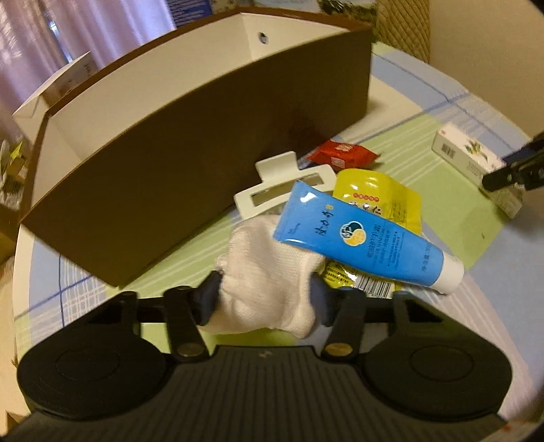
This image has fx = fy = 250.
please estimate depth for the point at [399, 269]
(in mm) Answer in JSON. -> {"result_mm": 151}
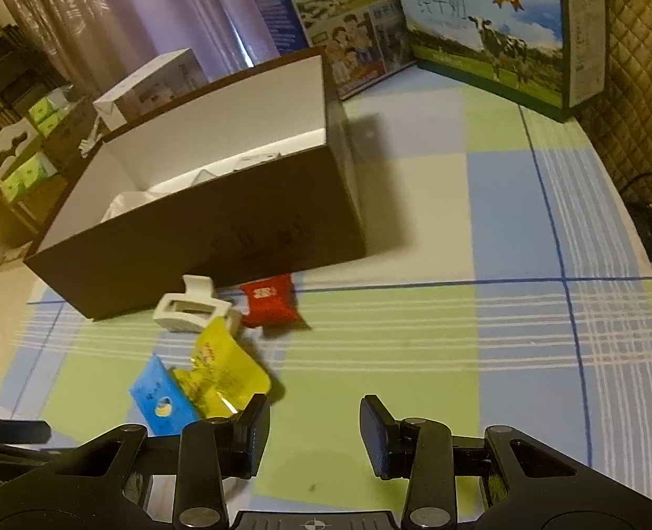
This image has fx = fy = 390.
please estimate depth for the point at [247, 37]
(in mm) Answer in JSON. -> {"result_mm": 1373}
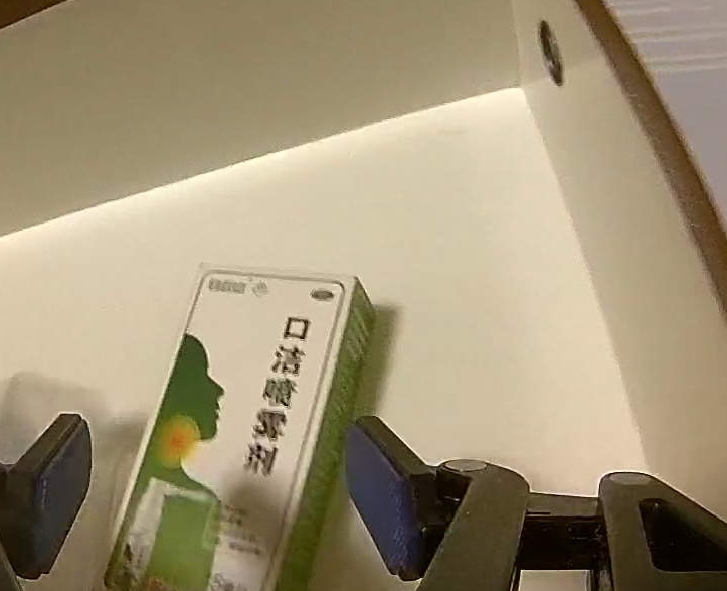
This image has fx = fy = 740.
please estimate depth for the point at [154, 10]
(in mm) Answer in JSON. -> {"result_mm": 230}
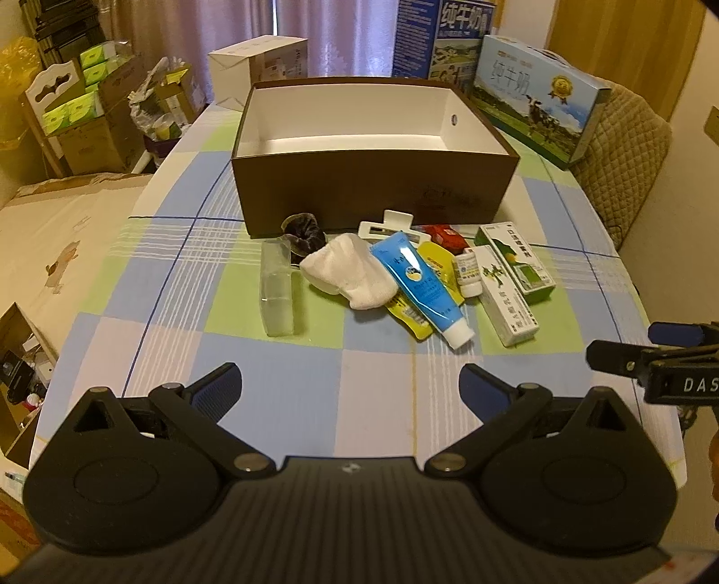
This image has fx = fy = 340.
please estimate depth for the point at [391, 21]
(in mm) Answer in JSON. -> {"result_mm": 1168}
